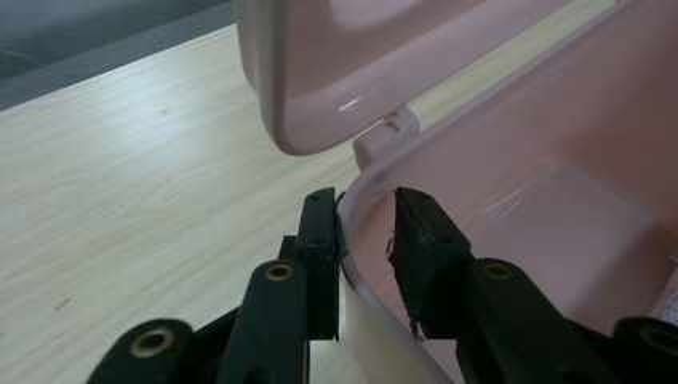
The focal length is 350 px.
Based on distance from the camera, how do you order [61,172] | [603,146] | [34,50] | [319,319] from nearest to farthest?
[319,319] < [603,146] < [61,172] < [34,50]

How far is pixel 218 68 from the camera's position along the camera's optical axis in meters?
0.328

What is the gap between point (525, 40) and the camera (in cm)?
35.2

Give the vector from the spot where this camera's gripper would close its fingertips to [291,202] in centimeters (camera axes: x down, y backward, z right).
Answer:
(0.0, -12.9, -4.3)

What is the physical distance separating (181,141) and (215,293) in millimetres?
132

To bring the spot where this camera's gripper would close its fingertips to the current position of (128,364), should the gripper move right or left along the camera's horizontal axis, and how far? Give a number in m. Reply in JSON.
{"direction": "left", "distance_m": 0.039}

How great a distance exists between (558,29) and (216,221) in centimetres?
39.1

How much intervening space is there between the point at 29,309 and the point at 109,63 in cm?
143.8

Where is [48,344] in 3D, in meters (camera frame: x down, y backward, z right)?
(0.085, -0.192, -0.162)

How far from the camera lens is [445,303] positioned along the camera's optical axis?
7.2cm

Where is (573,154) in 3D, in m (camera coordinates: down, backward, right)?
(-0.027, -0.240, 0.163)

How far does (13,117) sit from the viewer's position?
294 mm

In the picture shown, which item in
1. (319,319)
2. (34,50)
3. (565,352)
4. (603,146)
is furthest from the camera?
(34,50)

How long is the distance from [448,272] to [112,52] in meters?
1.685

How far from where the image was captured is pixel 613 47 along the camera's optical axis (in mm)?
176

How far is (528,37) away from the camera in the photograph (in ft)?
1.168

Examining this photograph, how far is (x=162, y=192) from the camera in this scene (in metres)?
0.248

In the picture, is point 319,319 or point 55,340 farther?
point 55,340

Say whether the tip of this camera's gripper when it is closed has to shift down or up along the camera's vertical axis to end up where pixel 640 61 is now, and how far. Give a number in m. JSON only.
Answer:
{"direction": "up", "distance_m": 0.078}

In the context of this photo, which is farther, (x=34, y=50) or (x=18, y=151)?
(x=34, y=50)

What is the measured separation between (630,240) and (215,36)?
1.284 feet

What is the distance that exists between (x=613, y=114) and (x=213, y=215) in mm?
265

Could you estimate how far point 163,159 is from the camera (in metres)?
0.266

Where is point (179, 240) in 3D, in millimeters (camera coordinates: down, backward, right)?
(32, -227, -105)

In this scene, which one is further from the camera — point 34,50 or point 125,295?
point 34,50

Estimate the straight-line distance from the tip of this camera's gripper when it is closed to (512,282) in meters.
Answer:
0.058

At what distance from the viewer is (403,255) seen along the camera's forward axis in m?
0.087
